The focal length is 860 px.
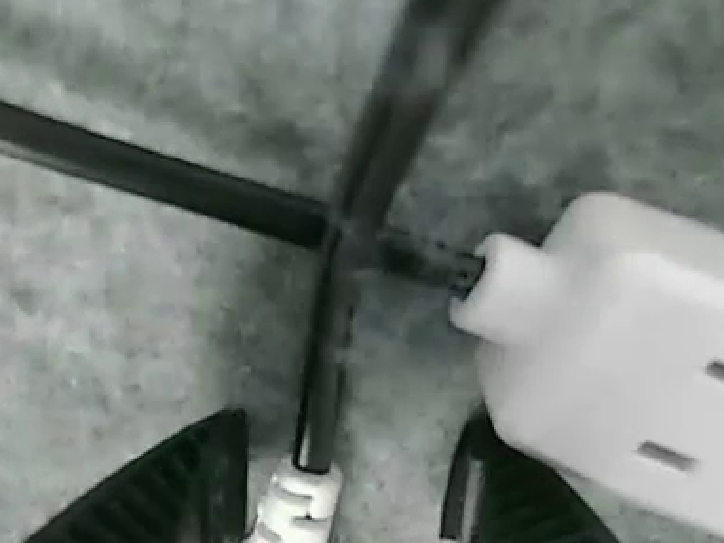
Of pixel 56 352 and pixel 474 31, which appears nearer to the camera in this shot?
pixel 474 31

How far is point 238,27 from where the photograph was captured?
9.7cm

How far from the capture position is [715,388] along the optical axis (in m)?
0.10

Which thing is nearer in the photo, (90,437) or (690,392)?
(690,392)

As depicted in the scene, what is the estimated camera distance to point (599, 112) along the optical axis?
0.341 feet

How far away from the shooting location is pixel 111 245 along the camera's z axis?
11.0cm

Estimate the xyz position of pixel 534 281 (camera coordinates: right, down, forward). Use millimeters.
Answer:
(20, 1, 102)

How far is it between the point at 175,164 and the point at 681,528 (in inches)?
3.82

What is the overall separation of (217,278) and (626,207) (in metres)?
0.05

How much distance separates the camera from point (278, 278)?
114mm

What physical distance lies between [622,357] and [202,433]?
56 mm

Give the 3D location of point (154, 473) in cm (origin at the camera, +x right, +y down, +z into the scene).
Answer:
(-2.6, 2.6, 10.8)

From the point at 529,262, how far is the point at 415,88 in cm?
2.4

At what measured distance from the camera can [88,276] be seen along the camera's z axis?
0.11 metres

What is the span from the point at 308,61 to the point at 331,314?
3.2cm

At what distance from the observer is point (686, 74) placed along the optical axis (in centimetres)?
10.2

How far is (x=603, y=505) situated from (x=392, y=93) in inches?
2.94

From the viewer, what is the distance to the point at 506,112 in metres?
0.10

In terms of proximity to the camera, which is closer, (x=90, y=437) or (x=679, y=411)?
(x=679, y=411)

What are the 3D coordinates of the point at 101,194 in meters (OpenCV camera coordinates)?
(-0.033, -0.010, 0.107)

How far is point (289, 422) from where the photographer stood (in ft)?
0.42
